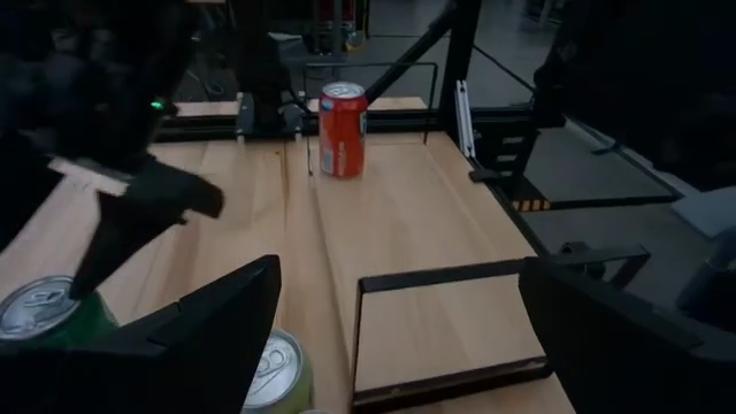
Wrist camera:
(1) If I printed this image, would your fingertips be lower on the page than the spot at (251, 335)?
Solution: No.
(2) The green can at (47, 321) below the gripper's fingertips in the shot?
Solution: Yes.
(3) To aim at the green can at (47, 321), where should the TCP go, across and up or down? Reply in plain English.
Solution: You point straight at the green can at (47, 321) after moving 23.3 centimeters to the left and 10.3 centimeters down.
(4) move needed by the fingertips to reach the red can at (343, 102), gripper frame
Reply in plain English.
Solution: From the current fingertip position, the red can at (343, 102) is reached by moving 4.7 centimeters to the left, 2.2 centimeters up and 40.6 centimeters forward.
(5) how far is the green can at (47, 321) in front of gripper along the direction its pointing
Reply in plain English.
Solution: Counting only the direction the gripper points, the green can at (47, 321) is ahead of the jaw tips by 11.5 centimeters.
